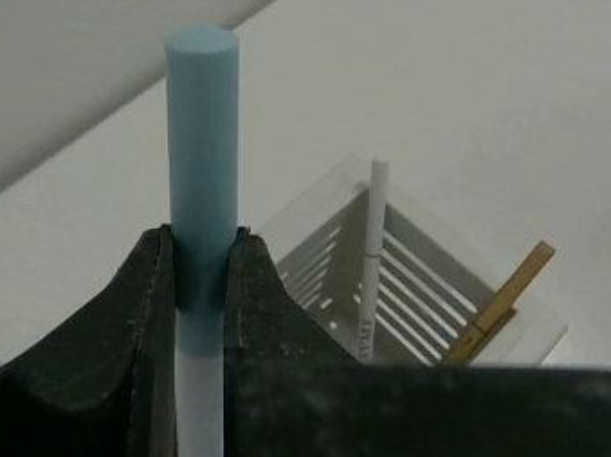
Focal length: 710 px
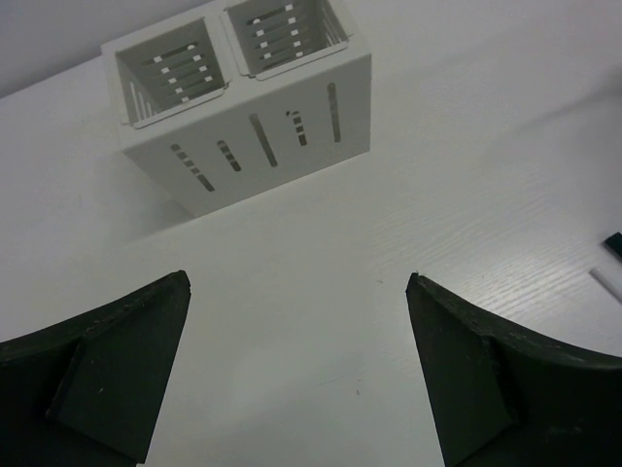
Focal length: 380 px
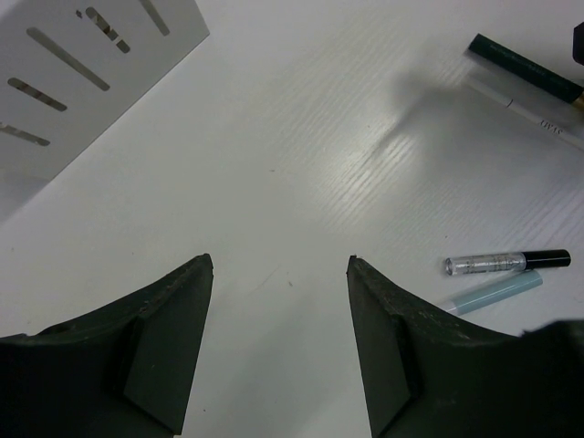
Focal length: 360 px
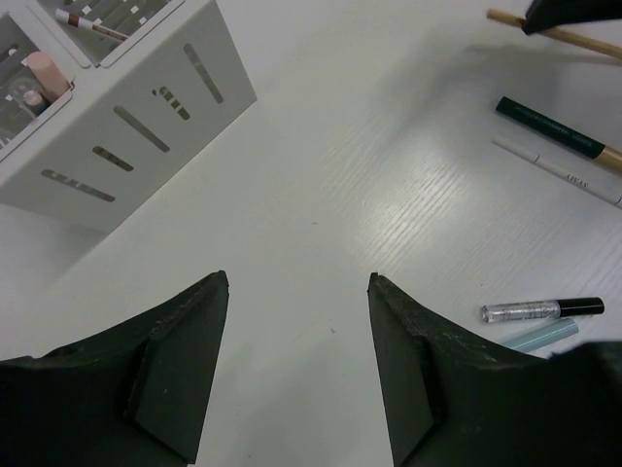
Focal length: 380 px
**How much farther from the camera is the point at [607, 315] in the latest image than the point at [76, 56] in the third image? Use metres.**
0.075 meters

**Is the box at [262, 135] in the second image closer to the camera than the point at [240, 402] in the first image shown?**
Nope

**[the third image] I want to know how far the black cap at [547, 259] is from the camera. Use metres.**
0.271 meters

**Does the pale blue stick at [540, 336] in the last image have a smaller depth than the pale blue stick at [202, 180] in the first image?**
Nope

